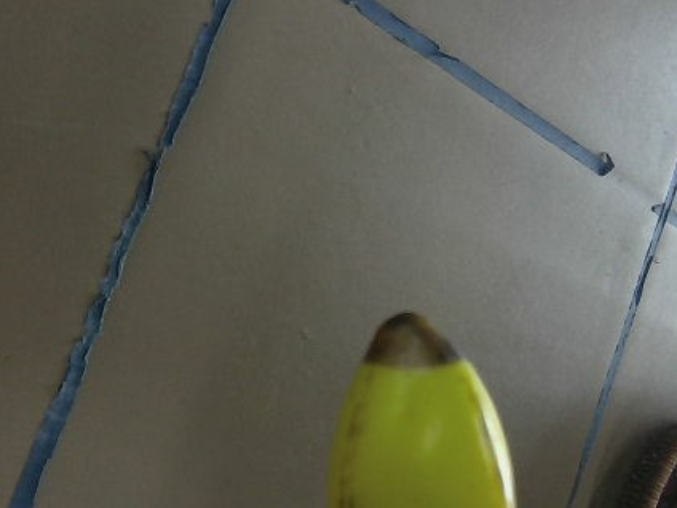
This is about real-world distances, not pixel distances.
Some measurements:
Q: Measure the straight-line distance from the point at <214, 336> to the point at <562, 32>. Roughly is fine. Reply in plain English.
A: My estimate is 283 millimeters.
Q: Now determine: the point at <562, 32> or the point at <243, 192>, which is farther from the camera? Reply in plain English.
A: Looks like the point at <562, 32>.
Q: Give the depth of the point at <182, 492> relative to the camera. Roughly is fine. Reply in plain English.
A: Close to 356 millimeters.
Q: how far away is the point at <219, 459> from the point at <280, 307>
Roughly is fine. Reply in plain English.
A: Estimated: 77 millimeters.
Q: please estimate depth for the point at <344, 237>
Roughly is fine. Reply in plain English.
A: 382 millimeters from the camera.
